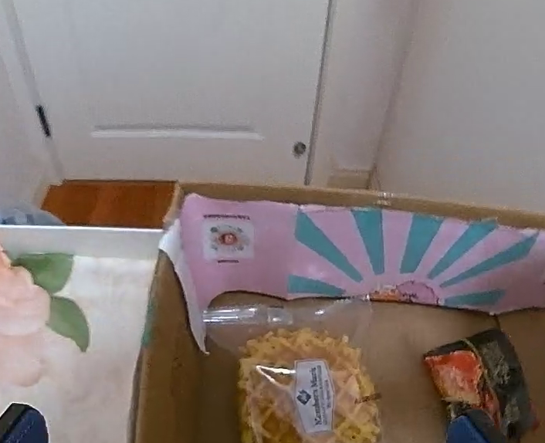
Comparing how far pixel 11,288 and pixel 385,434 are from the camera, the farther is pixel 11,288.
The estimated distance from pixel 497,86 to pixel 27,82 is 42.8 inches.
The scene depth at pixel 210,55 is 42.8 inches.
Relative to the camera, pixel 531,393 sits at a depth of 11.0 inches.
